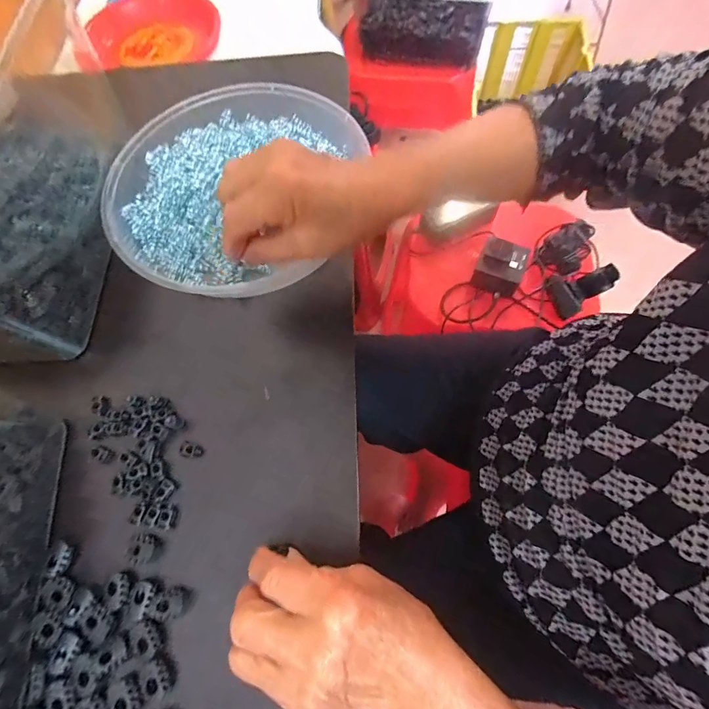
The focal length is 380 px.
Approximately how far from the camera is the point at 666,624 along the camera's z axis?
19.8 cm

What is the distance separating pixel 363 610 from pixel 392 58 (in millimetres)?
1016

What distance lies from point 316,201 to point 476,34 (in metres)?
0.839

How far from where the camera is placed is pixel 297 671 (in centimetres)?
17.8

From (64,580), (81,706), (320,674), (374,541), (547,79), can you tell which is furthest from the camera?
(547,79)

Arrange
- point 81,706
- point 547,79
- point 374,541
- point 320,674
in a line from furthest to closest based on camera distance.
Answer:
point 547,79, point 374,541, point 81,706, point 320,674

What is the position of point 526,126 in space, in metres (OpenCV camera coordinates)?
(0.120, -0.159, 0.266)

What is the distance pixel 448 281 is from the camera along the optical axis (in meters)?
0.671

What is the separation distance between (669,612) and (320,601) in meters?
0.179

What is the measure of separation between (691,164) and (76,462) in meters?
0.433

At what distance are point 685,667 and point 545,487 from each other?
0.375 feet

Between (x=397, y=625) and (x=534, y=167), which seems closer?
(x=397, y=625)

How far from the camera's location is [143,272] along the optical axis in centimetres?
30.4

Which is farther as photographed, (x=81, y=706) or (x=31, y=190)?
(x=31, y=190)

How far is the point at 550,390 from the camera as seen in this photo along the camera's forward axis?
316mm

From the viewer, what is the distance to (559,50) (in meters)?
1.276

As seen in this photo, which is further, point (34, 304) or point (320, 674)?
point (34, 304)

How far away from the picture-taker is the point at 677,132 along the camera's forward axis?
0.209m

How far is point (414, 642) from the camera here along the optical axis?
0.644 ft

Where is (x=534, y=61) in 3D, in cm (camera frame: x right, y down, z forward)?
(62.0, -100.8, 131.3)

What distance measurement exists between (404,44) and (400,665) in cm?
103.3

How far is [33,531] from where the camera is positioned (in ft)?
0.813

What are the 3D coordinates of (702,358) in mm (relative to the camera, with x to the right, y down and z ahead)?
(176, 2, 192)
